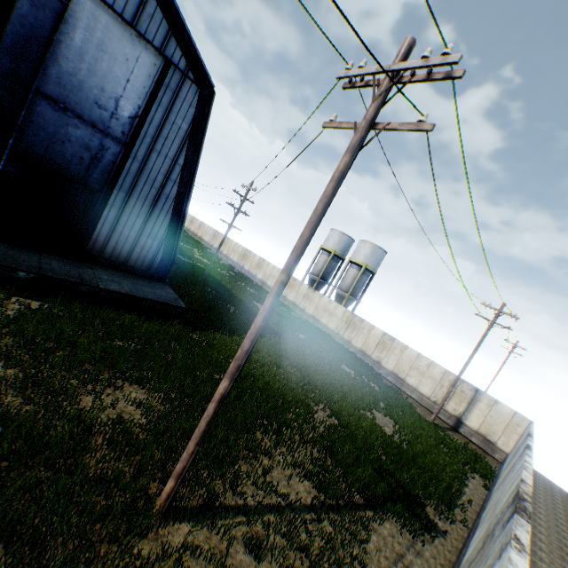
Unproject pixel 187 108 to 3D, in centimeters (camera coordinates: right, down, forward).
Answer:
(-502, -913, 1480)

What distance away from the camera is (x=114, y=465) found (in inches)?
224

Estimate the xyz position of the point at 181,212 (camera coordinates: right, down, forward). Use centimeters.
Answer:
(-602, -420, 1669)

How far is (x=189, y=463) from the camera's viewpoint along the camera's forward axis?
551 centimetres

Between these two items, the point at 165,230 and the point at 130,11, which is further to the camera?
the point at 165,230

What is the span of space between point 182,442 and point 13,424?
12.0 feet

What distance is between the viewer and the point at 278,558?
6082 millimetres

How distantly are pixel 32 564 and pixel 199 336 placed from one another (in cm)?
1057

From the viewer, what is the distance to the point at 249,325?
19891 millimetres

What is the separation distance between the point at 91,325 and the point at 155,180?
28.0ft

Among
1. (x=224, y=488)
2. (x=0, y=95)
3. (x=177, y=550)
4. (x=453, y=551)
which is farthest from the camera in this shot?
(x=0, y=95)

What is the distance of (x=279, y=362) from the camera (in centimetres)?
1590

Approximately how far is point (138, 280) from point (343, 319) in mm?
21461

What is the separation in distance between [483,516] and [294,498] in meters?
6.36

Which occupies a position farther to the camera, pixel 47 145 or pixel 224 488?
pixel 47 145

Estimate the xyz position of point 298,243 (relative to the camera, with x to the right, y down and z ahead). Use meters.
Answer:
(0.26, -0.73, 5.12)

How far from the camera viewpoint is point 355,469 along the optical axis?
32.2 ft

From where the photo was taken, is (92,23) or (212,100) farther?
(212,100)

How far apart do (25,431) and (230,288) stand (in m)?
23.1

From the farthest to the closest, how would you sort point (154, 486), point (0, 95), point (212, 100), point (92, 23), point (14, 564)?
point (212, 100) > point (92, 23) > point (0, 95) > point (154, 486) > point (14, 564)

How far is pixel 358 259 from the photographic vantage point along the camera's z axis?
38.5 m

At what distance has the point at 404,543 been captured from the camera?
8336 millimetres

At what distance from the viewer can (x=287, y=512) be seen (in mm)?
7062
